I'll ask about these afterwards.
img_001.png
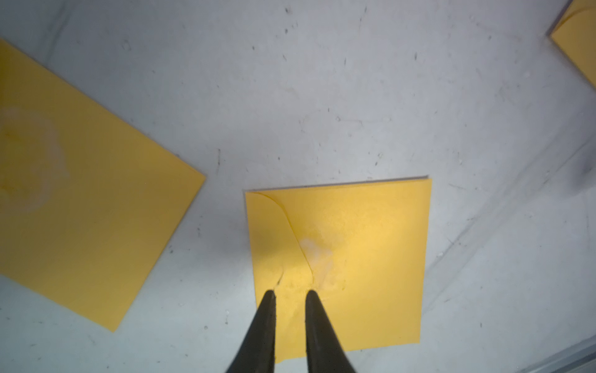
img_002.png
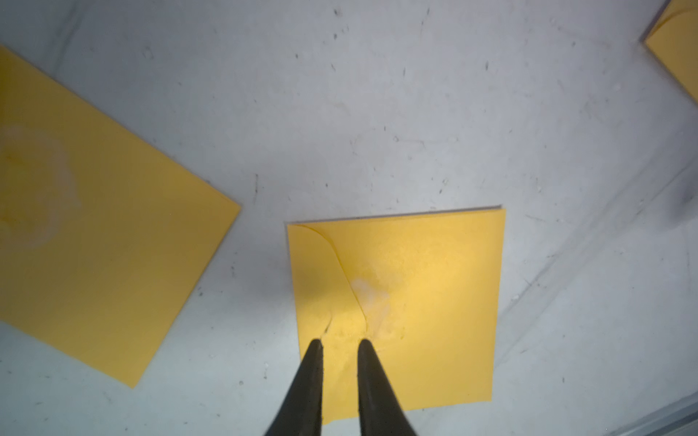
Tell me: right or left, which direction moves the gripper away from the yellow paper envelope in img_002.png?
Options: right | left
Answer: right
